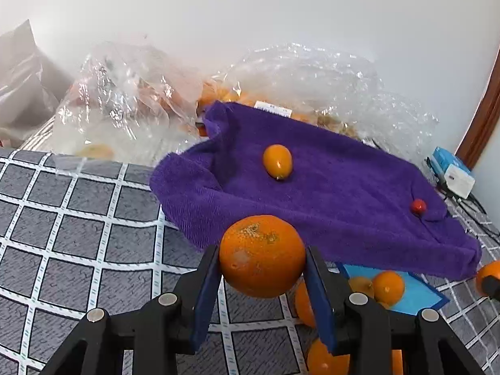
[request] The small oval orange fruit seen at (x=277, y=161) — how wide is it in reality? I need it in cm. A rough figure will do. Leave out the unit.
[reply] 3
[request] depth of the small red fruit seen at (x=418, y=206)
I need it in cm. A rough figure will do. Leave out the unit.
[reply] 29
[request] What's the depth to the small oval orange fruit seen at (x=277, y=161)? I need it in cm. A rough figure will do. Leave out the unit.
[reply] 25
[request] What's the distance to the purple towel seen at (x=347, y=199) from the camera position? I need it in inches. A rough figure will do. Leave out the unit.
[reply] 11
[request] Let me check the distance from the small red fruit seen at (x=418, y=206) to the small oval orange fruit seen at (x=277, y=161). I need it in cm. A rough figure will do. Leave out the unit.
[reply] 21
